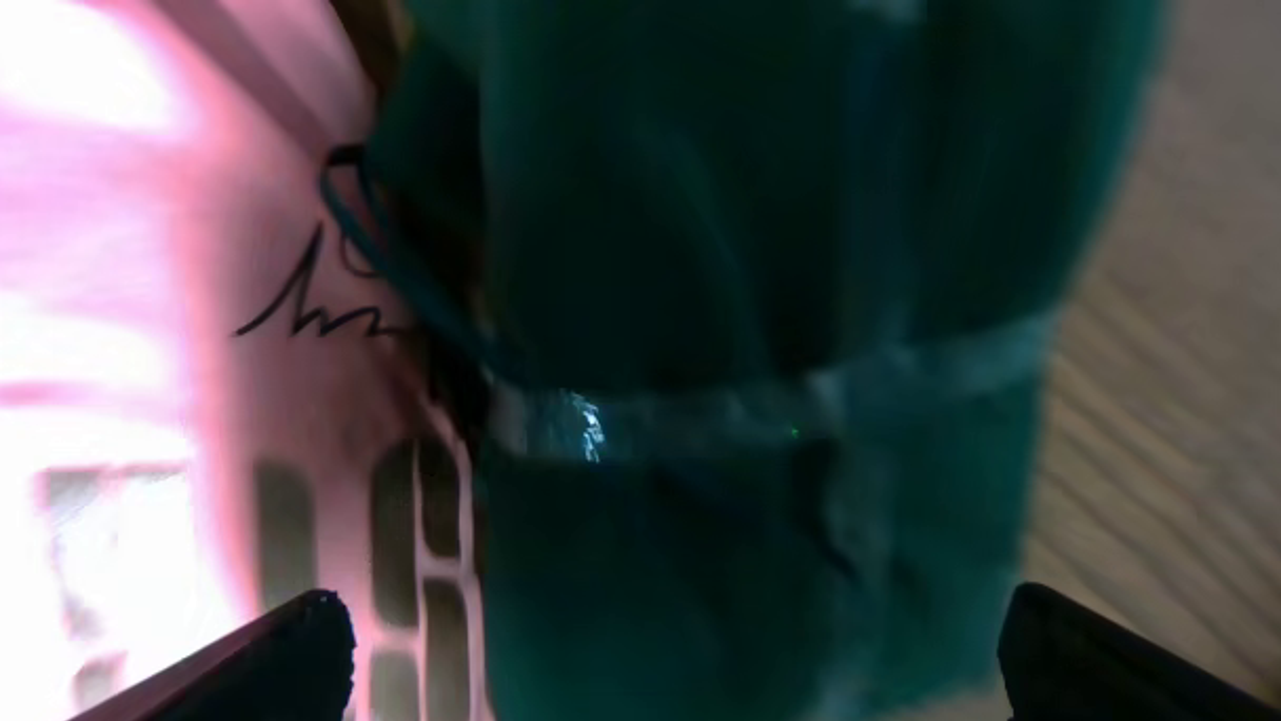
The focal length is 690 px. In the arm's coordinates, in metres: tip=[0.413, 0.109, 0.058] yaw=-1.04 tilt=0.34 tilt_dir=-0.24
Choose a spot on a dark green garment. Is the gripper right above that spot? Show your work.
Dark green garment: pixel (786, 186)
Where the gripper would land: (630, 560)
Offset right in the picture ~ 0.024 m
Offset up in the picture ~ 0.061 m
Picture right, in the arm's axes = (cos(yaw), sin(yaw)) = (cos(-1.04), sin(-1.04)) = (0.506, -0.862)
Picture up, in the arm's axes = (-sin(yaw), cos(yaw)) = (0.862, 0.506)
Move = offset right * picture right + offset up * picture up = 0.024 * (0.506, -0.862) + 0.061 * (0.862, 0.506) = (0.065, 0.010) m
Goal = tip + move = (0.413, 0.109) + (0.065, 0.010) = (0.478, 0.119) m
Length of the move = sqrt(0.065**2 + 0.010**2) = 0.066 m
Lined up (within 0.02 m)? 0.066 >= 0.02, so no
